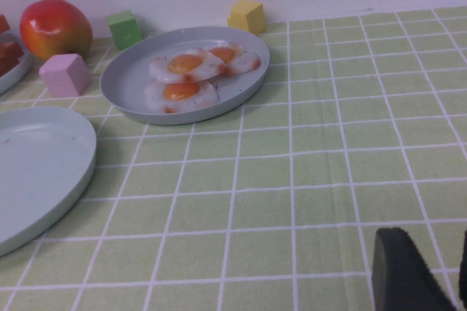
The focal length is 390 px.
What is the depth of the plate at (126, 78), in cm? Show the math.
True size ~ 18.5 cm
Opposite edges: (103, 95), (269, 56)
Size in pixels = sqrt((269 - 103)**2 + (95 - 56)**2) = 171 px
Distance from the camera = focal length * true size / size in pixels = 390 * 18.5 / 171 = 42.2 cm
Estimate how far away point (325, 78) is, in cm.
42.7
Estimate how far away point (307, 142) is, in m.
0.355
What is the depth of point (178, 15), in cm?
54.5
